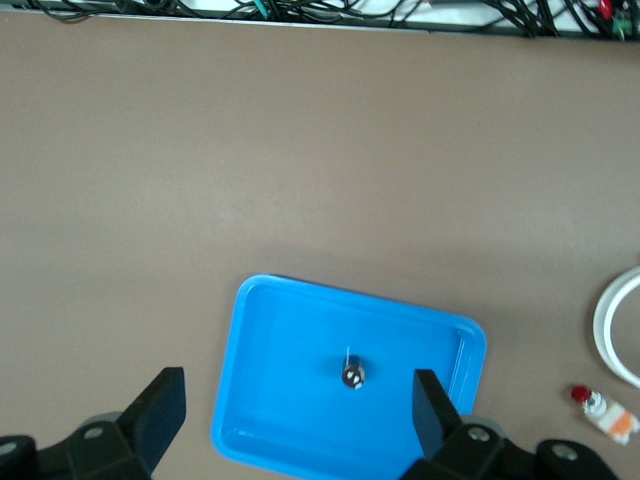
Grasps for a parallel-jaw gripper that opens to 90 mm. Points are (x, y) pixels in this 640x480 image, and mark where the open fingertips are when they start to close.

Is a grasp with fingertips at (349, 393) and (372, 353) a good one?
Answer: Yes

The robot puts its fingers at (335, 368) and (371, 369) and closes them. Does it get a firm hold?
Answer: Yes

